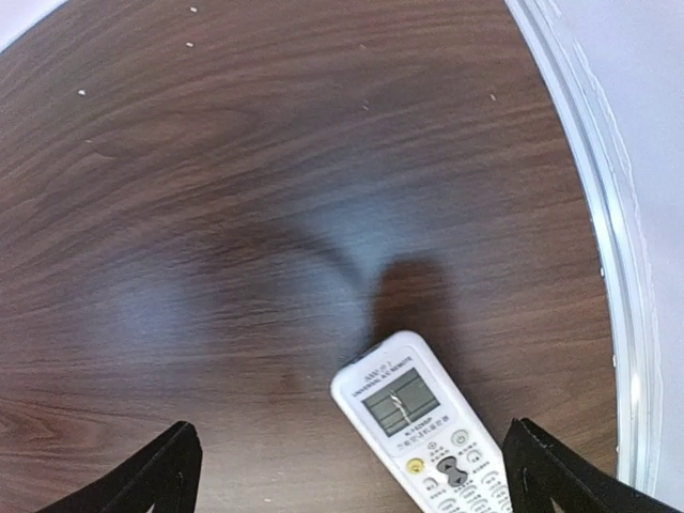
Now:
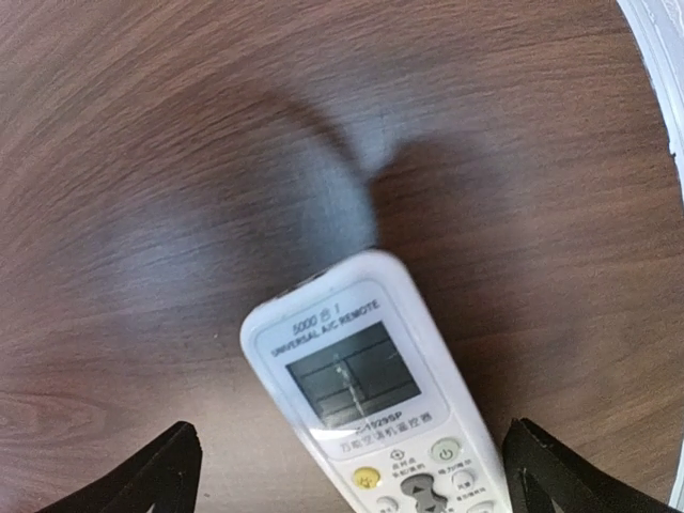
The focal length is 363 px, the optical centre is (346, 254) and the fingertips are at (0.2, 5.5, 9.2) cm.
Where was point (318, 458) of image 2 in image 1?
[384, 458]
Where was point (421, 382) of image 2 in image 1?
[439, 397]
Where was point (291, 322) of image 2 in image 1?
[363, 375]
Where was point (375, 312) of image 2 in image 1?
[410, 363]
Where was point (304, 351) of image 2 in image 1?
[372, 390]
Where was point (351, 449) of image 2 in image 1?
[404, 447]
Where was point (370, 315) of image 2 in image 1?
[407, 365]
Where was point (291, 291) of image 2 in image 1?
[361, 358]
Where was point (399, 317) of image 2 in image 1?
[423, 364]
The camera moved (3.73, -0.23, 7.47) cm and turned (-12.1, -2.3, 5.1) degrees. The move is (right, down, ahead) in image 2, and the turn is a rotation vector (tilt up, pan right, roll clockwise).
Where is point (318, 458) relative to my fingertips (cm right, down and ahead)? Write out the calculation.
Same point in image 1: (384, 458)
Lens distortion: too large to triangulate
Depth ≈ 9.5 cm
Right of the camera ≈ -0.8 cm
Down from the camera ≈ 6.0 cm
Offset = (right, down, depth) − fingertips = (-0.8, 6.0, 9.5) − (0.2, 5.5, 9.2) = (-1.0, 0.5, 0.3) cm
Would closing now pinch that exact spot? yes
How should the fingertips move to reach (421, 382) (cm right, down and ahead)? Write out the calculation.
Same point in image 1: (439, 397)
Lens distortion: too large to triangulate
Depth ≈ 8.7 cm
Right of the camera ≈ 1.9 cm
Down from the camera ≈ 3.2 cm
Offset = (right, down, depth) − fingertips = (1.9, 3.2, 8.7) − (0.2, 5.5, 9.2) = (1.7, -2.3, -0.5) cm
Would closing now pinch that exact spot? no
